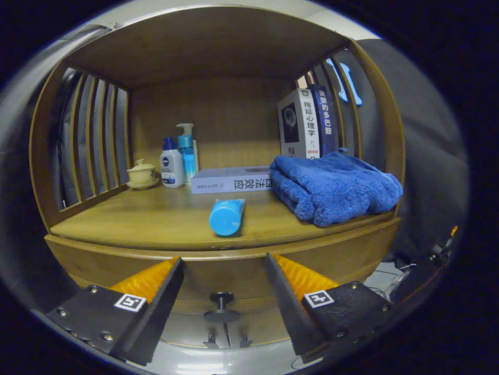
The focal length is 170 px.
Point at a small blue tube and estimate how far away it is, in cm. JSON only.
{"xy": [222, 229], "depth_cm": 17.1}
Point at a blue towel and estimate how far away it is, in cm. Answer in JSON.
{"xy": [335, 189], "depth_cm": 17.1}
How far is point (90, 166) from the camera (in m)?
0.317
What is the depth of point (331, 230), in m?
0.167
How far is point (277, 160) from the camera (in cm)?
31.3
